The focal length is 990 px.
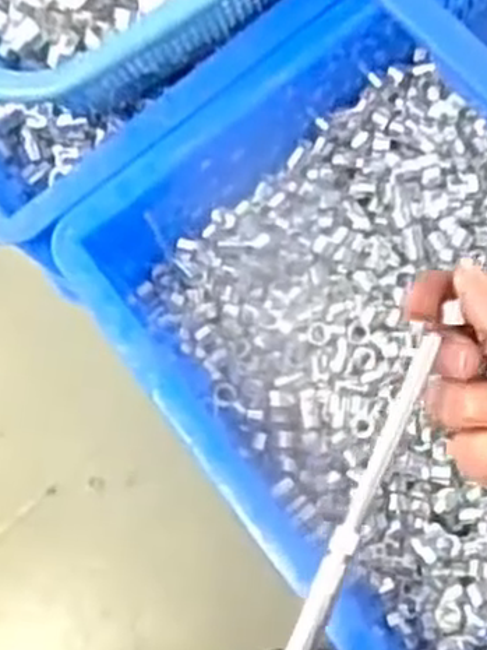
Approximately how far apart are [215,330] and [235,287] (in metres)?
0.026

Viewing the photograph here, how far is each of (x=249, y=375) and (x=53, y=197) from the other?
130mm

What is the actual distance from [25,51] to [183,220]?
0.114 m

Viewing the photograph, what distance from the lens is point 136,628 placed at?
2.469 feet

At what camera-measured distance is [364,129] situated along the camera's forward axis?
0.531 metres

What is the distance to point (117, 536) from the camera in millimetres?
771

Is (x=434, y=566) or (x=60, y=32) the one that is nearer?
(x=434, y=566)

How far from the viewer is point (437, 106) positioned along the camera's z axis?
51.5 cm

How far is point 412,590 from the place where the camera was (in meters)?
0.470

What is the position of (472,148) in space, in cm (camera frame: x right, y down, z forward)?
(11.5, -8.7, 50.2)

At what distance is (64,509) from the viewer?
775 mm

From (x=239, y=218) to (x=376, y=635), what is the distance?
228 mm

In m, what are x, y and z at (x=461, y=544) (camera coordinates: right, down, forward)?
(0.105, 0.106, 0.463)

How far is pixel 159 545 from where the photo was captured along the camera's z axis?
2.523 feet

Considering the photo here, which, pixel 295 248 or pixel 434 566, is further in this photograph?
pixel 295 248

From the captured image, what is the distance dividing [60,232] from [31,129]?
0.113m

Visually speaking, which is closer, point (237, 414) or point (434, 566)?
point (434, 566)

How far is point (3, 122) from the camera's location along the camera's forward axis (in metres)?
0.572

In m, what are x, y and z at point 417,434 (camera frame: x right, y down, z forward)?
(0.088, 0.055, 0.490)

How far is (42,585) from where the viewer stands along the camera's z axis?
76.5 centimetres

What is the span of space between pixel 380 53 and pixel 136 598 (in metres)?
0.449
